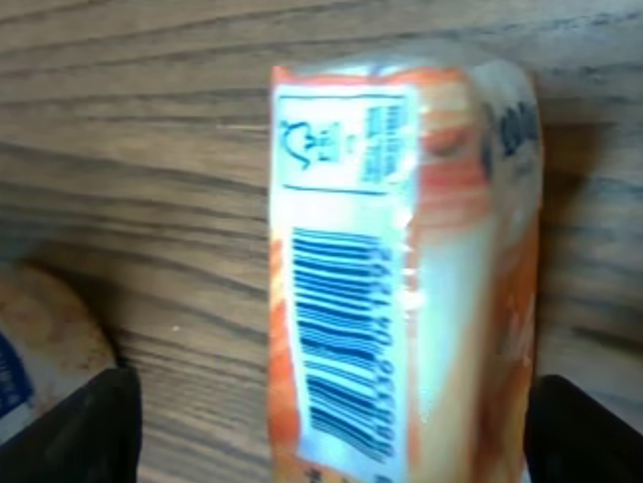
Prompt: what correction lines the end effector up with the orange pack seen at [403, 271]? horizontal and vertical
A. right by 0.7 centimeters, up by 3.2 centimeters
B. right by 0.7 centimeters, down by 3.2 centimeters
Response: A. right by 0.7 centimeters, up by 3.2 centimeters

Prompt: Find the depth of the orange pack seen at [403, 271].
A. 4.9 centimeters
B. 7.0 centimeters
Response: B. 7.0 centimeters

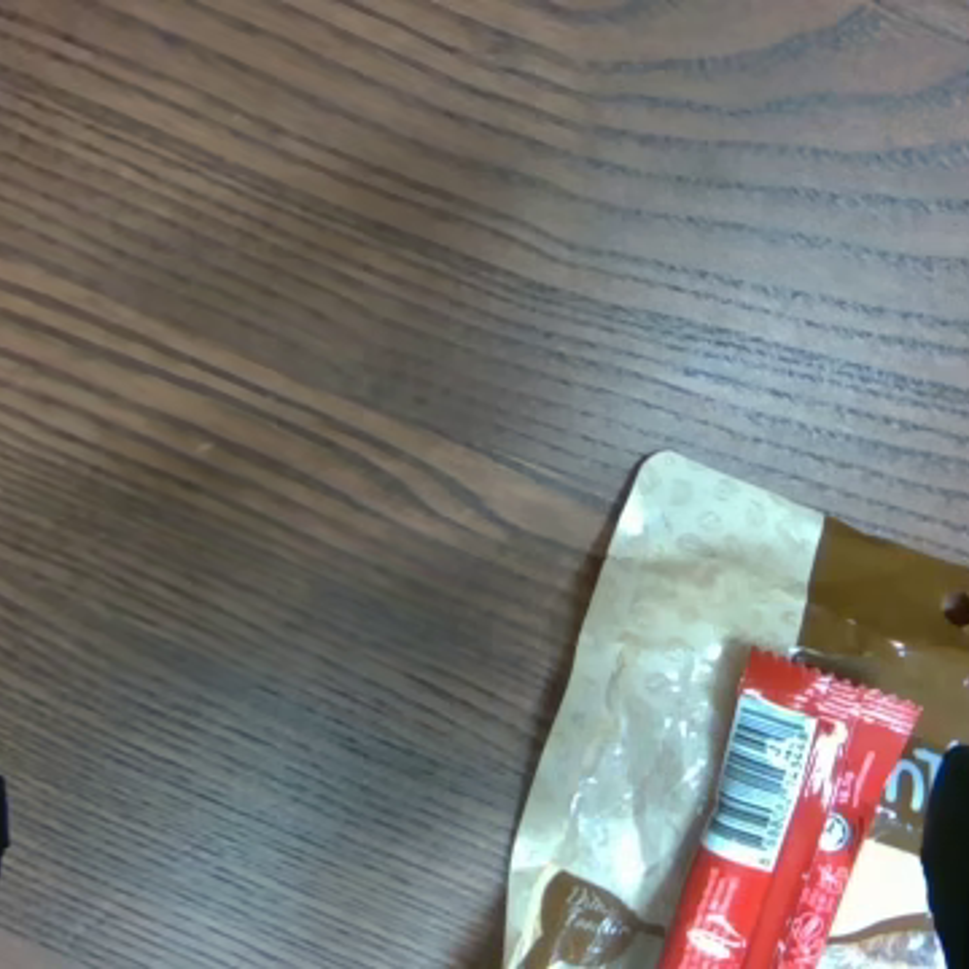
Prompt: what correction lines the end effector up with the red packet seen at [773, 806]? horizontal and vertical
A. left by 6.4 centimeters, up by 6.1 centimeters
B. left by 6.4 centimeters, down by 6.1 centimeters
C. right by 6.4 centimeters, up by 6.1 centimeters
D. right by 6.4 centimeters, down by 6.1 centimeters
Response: D. right by 6.4 centimeters, down by 6.1 centimeters

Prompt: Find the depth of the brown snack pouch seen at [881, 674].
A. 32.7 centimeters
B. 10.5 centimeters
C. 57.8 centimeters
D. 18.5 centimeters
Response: D. 18.5 centimeters

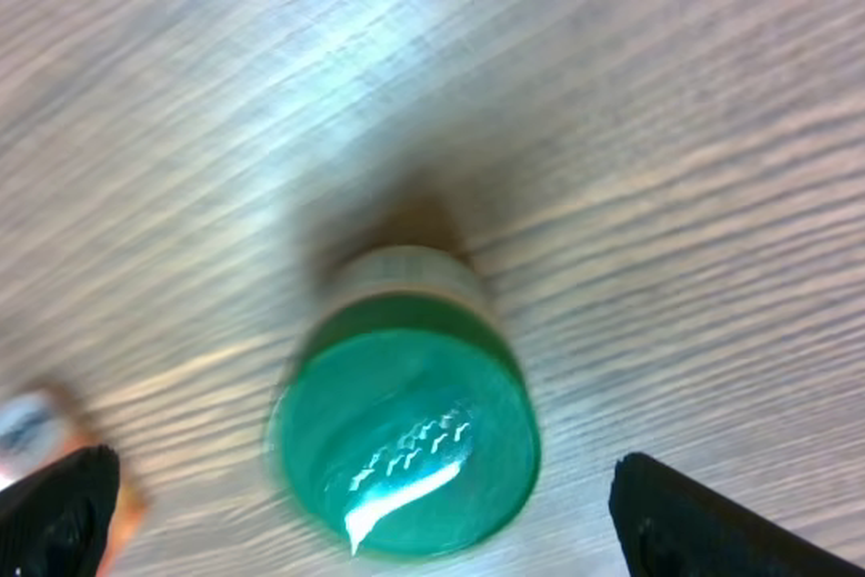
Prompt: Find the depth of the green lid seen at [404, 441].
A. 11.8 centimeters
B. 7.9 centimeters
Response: A. 11.8 centimeters

